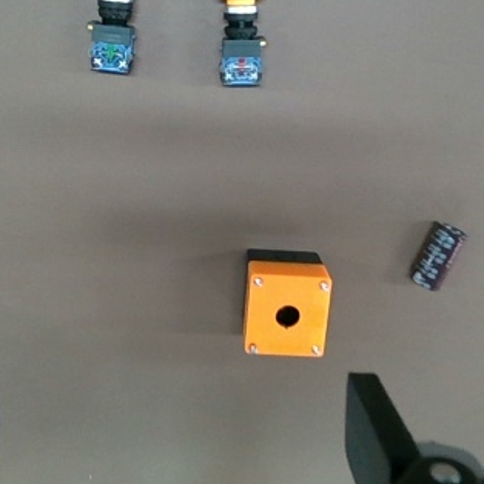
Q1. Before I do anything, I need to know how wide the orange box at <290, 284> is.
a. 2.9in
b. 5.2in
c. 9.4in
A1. a. 2.9in

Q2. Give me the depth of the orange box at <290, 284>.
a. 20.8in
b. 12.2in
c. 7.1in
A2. a. 20.8in

